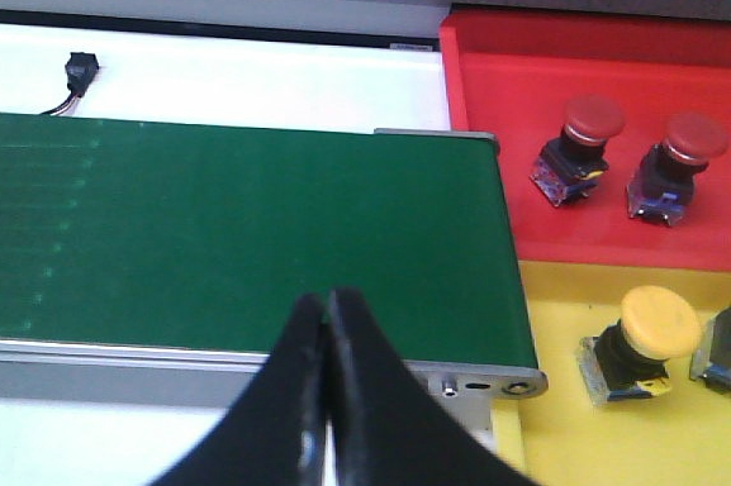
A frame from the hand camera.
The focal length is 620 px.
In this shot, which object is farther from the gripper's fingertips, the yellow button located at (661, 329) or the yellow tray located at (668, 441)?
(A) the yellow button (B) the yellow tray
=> B
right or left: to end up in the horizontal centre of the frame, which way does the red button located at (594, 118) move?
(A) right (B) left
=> B
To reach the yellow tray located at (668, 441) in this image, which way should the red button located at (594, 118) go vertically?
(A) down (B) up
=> A
